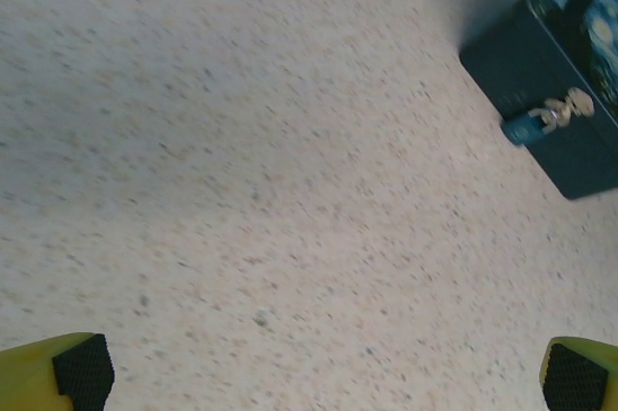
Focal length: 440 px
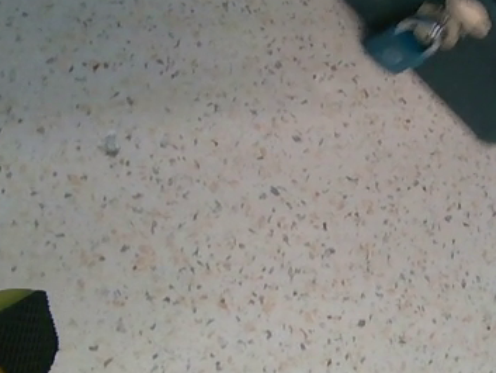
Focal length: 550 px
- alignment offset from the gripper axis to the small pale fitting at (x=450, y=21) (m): right by 0.054, up by 0.005
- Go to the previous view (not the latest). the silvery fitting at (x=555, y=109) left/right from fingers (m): right by 0.178
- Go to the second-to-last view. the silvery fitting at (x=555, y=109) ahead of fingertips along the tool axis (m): 0.267
